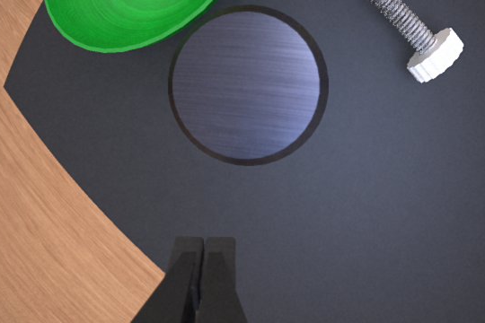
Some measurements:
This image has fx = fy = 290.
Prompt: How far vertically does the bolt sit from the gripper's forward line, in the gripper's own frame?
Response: A correction of 82 millimeters up.

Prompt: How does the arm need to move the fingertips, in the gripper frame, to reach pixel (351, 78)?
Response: That's 102 millimeters right, 46 millimeters up and 139 millimeters forward.

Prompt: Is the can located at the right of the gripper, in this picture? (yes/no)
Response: Yes.

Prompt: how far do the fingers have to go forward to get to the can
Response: Still 32 millimeters.

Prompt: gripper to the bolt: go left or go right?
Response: Right, that's it.

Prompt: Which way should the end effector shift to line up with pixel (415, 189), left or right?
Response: Looks like right.

